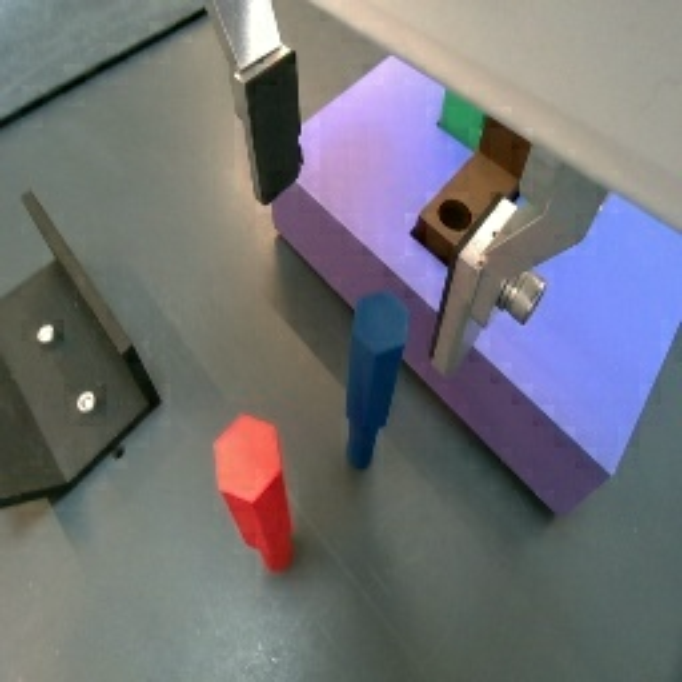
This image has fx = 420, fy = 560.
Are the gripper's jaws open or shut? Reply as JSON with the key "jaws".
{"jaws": "open"}
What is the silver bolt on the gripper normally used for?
Fastening parts together
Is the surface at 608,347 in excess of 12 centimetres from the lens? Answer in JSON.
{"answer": true}
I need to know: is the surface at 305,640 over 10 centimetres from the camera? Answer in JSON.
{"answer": true}
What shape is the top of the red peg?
The top of the red peg is a hexagon.
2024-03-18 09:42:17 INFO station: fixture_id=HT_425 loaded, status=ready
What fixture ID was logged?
The logged fixture ID is HT_425.
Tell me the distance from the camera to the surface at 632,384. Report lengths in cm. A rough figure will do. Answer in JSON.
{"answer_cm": 20}
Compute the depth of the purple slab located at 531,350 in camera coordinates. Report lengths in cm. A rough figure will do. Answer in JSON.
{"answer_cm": 21}
